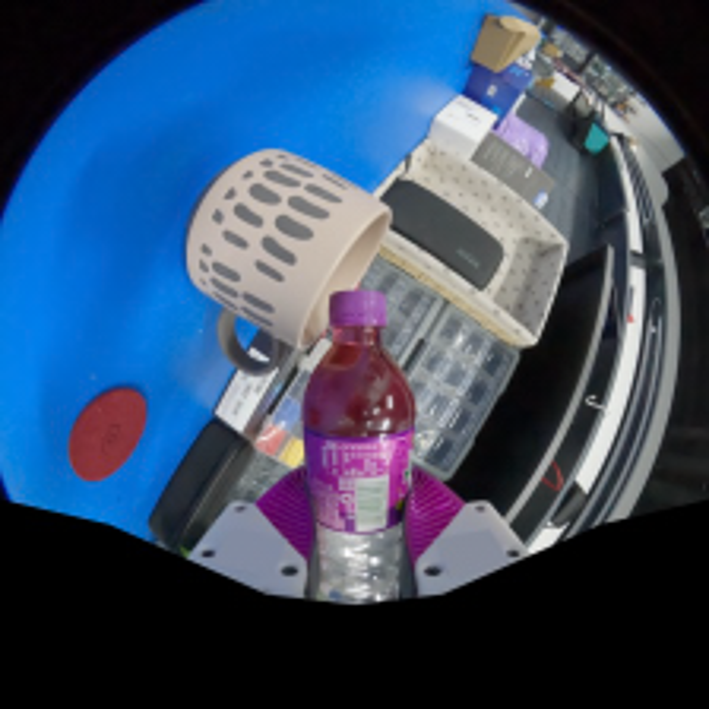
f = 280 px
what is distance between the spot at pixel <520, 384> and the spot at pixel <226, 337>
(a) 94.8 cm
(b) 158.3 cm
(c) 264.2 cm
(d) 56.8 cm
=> (d) 56.8 cm
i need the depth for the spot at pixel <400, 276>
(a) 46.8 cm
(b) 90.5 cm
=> (a) 46.8 cm
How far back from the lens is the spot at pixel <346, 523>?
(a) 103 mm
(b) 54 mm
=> (a) 103 mm
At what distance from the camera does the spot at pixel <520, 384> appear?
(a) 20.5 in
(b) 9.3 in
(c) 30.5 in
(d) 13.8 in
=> (a) 20.5 in
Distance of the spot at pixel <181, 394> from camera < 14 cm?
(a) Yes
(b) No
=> (b) No
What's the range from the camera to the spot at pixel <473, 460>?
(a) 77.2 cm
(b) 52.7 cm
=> (b) 52.7 cm
